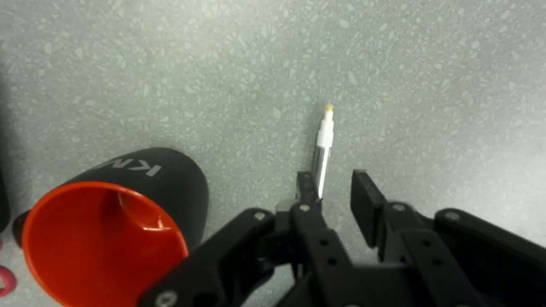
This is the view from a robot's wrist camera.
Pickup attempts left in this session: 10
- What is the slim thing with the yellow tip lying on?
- It is lying on a grey speckled surface.
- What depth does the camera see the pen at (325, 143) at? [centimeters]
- 22.5 centimeters
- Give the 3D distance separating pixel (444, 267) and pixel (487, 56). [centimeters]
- 18.4 centimeters
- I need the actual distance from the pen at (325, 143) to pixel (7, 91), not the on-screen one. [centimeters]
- 23.3 centimeters
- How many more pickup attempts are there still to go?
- 10 attempts
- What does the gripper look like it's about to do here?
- Pick up the pen
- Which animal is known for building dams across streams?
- The beaver
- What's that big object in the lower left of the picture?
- A black cup with an orange inside
